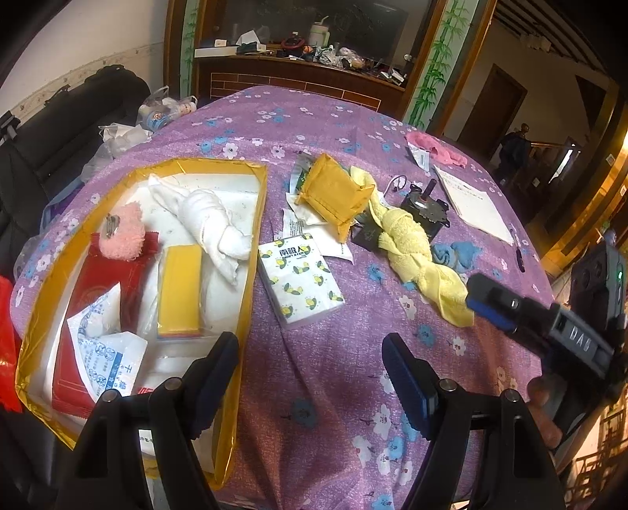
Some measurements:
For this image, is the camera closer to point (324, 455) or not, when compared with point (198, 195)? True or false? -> True
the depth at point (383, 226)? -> 25.9 cm.
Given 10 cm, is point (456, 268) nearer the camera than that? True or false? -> False
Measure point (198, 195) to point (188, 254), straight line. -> roughly 5.6 cm
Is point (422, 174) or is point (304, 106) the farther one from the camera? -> Point (304, 106) is further.
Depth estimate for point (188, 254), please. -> About 18.2 cm.
